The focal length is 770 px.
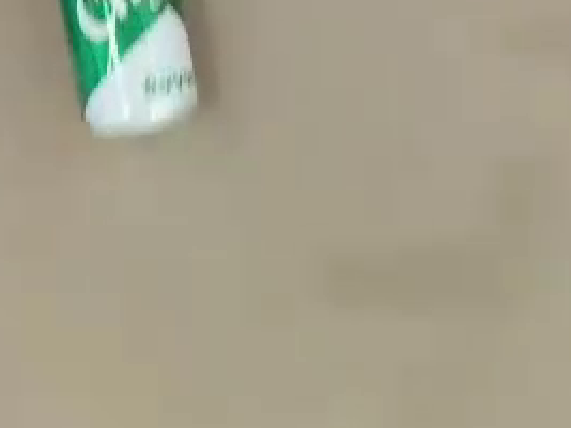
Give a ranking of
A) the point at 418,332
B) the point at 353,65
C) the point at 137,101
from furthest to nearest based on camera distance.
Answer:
the point at 418,332 > the point at 353,65 > the point at 137,101

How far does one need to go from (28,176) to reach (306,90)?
149 millimetres

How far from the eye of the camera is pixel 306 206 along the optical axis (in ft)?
1.20

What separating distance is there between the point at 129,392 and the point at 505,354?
0.20 metres

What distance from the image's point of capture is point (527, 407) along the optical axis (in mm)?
377

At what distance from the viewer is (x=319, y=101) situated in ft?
1.16

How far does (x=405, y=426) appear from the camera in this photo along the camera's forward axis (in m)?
0.39

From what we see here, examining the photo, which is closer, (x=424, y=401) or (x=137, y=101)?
(x=137, y=101)

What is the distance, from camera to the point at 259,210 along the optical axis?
370mm

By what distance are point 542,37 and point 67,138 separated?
0.760ft

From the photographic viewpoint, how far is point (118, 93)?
0.31 meters

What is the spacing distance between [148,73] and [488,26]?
151 mm

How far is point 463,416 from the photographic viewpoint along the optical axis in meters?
0.38

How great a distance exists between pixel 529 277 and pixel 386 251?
0.07m

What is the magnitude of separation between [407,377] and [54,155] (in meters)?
0.21

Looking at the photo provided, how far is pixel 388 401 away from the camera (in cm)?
38.6

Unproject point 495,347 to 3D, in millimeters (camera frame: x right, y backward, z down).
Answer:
(106, -372, 64)

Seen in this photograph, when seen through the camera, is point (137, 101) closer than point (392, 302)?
Yes

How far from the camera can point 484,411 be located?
381 millimetres

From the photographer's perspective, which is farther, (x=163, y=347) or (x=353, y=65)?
(x=163, y=347)

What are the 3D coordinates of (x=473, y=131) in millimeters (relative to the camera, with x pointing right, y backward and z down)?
(86, -347, -39)

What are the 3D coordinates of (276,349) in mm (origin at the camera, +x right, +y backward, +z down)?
(-4, -388, 69)

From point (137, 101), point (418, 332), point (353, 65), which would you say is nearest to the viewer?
point (137, 101)
